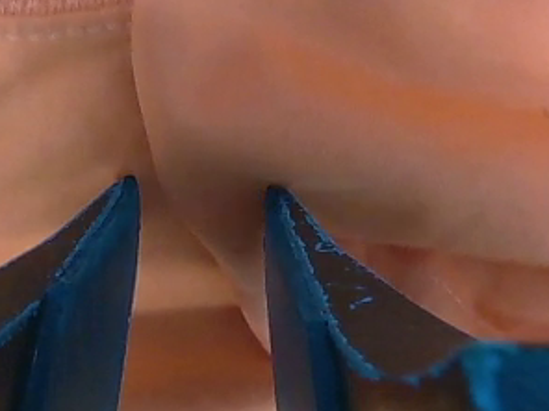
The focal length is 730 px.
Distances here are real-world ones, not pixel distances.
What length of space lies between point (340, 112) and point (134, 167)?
0.043m

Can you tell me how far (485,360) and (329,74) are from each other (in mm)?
107

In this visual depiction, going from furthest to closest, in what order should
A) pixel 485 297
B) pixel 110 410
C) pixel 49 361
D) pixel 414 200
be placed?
pixel 485 297 → pixel 414 200 → pixel 110 410 → pixel 49 361

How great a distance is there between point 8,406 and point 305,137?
0.268 ft

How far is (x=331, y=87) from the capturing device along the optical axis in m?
0.137

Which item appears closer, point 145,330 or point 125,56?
point 125,56

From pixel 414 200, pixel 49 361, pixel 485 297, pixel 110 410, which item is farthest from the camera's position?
pixel 485 297

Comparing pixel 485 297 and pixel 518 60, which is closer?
pixel 518 60

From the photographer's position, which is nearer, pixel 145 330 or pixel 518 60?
pixel 518 60

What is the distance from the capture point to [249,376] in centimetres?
17.9

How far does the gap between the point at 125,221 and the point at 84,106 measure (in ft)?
0.079

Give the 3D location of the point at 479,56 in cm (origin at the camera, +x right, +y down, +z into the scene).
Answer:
(4.0, -2.9, 14.3)

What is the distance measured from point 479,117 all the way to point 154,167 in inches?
2.62

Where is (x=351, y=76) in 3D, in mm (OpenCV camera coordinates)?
(15, -25, 139)

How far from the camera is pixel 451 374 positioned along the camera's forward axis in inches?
1.55

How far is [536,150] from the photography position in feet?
0.498

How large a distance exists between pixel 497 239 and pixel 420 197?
0.021 m

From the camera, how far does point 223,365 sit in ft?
0.582

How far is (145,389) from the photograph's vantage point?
174 mm

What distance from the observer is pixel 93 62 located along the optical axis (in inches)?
5.16

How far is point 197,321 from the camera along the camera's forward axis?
17.3 cm

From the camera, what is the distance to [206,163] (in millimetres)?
139

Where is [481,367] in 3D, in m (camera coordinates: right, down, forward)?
(0.009, 0.007, 0.035)
